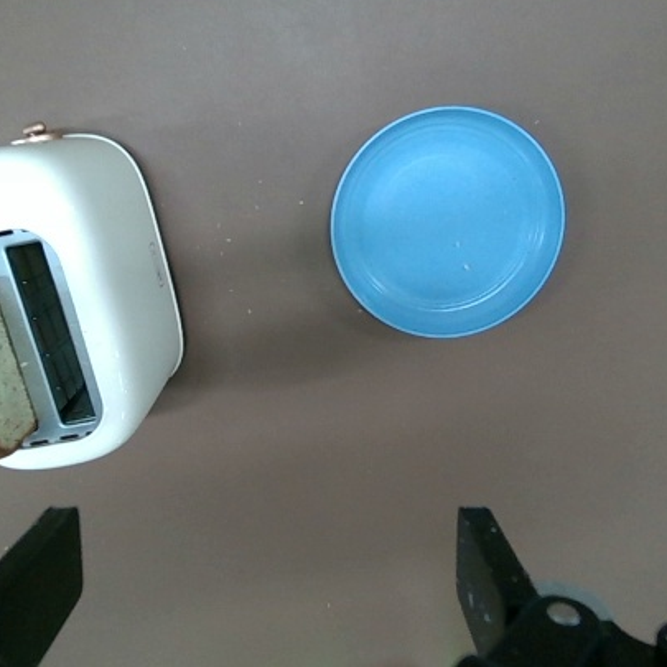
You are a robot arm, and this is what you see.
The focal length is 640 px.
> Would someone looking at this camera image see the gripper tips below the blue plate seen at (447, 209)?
yes
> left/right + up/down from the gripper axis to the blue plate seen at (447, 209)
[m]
0.127 m right / 0.087 m up
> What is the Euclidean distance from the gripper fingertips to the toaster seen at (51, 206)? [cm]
approximately 30.2 cm
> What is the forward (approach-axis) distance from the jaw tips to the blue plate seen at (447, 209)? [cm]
approximately 39.6 cm
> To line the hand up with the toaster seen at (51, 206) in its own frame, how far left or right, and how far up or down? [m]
0.154 m left / 0.086 m up
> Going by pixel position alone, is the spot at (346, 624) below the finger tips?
yes
